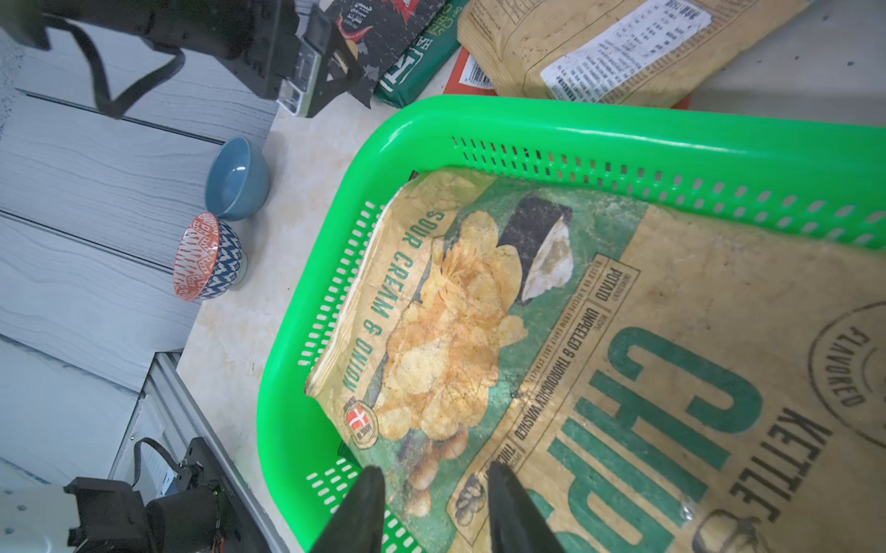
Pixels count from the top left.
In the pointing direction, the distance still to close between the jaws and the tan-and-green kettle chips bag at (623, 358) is 0.05 m.
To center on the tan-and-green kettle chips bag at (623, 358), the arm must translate right.
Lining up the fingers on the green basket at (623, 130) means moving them 0.08 m right and 0.09 m up.
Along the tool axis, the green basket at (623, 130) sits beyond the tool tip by 0.09 m.
